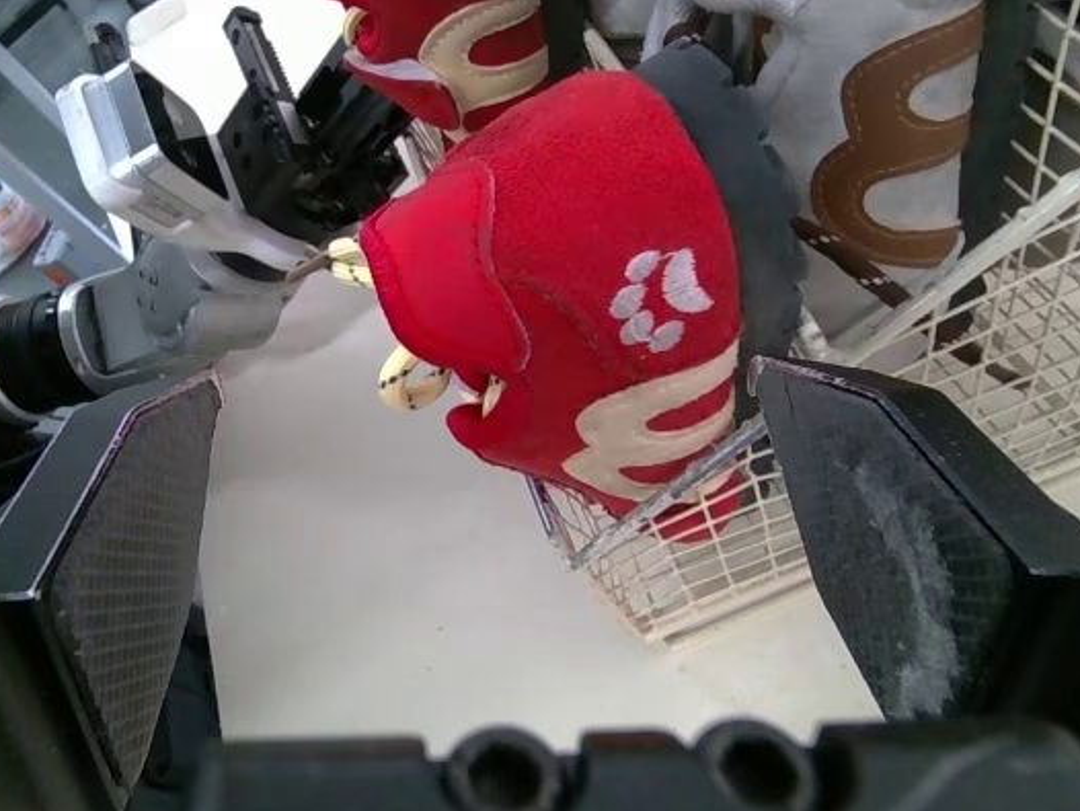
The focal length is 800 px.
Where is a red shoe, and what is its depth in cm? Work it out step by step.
Pixel: (555, 267)
Opposite edges: (457, 375), (727, 218)
Apparent span = sqrt((727 - 457)^2 + (375 - 218)^2) = 312 px
Real span: about 5.3 cm
Depth = focal length * real span / apparent span = 800 * 5.3 / 312 = 13.6 cm
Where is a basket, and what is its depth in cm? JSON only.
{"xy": [729, 569], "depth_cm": 25.1}
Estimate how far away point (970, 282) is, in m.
0.151
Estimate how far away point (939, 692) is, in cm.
6.6
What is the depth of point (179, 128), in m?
0.254
